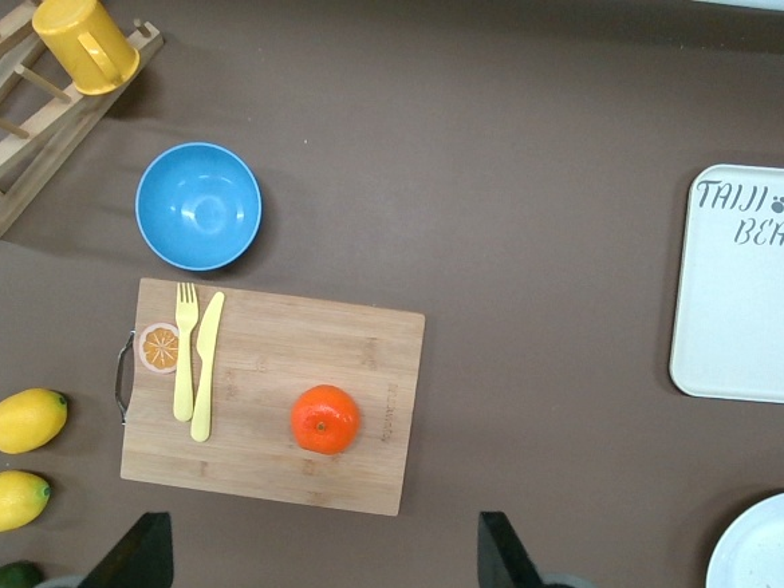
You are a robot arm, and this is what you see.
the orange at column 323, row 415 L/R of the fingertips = left
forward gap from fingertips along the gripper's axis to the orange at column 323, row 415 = 38 cm
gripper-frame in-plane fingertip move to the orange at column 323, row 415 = left: 3 cm / down: 6 cm
